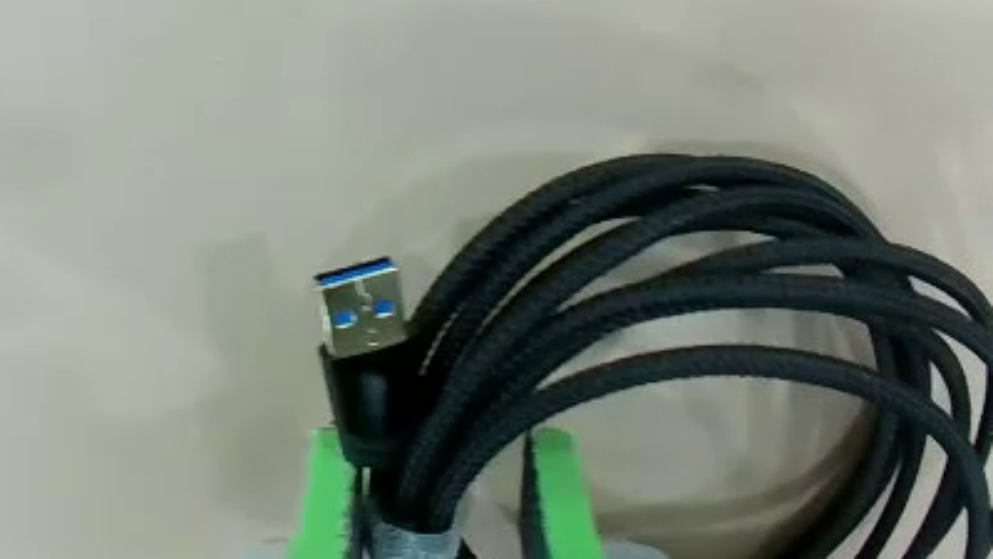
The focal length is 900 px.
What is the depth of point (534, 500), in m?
0.130
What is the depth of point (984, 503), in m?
0.137
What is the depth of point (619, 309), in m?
0.133
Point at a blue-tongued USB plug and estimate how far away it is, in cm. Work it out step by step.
Position in the image: (361, 311)
Edge pixels: (323, 314), (404, 302)
Size in pixels = sqrt((404 - 323)^2 + (314 - 302)^2) = 82 px
True size: about 1.2 cm
Depth = focal length * true size / size in pixels = 900 * 1.2 / 82 = 13.2 cm
